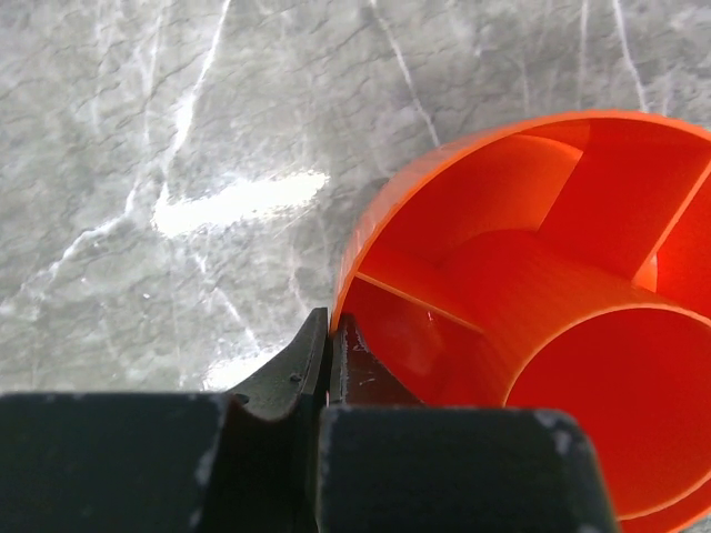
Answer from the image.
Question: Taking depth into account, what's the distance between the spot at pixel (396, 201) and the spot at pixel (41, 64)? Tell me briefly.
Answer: It comes to 187 mm.

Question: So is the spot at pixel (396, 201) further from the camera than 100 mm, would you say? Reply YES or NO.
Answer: YES

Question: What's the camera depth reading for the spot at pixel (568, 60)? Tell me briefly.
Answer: The camera is 200 mm from the spot at pixel (568, 60).

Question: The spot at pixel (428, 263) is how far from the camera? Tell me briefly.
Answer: Roughly 200 mm from the viewpoint.

